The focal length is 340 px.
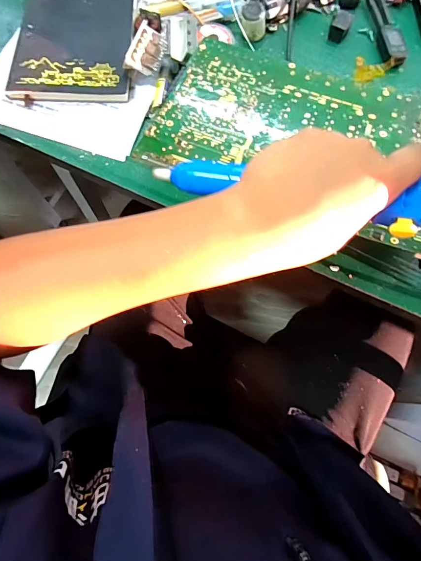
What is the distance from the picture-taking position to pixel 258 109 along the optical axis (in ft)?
1.215

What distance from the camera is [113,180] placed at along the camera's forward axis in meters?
0.383

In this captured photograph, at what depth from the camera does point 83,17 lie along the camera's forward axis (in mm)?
441

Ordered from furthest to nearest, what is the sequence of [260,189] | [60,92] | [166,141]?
[60,92]
[166,141]
[260,189]

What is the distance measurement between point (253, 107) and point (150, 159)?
0.429ft

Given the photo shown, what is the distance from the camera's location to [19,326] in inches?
8.51

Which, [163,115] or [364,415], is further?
[364,415]

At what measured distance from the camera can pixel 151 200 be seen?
0.381 m

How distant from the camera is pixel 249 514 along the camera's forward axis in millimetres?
242

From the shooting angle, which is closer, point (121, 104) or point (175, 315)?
point (121, 104)

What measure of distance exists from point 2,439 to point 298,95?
408 millimetres

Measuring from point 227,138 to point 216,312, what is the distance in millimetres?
828

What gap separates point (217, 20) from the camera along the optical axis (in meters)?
0.454

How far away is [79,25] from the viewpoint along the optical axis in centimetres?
43.7

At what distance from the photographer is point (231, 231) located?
199 millimetres

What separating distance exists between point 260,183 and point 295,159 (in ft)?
0.085

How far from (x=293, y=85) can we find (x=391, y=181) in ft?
0.832

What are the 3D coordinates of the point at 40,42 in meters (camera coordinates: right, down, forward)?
(-0.215, -0.301, 0.427)

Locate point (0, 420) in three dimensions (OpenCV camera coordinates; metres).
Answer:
(-0.116, 0.077, 0.192)

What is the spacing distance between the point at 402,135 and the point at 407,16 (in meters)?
0.271

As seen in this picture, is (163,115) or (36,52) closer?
(163,115)

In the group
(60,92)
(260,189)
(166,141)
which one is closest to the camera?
(260,189)

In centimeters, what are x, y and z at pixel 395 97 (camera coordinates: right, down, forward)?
(20.9, -20.7, 37.6)
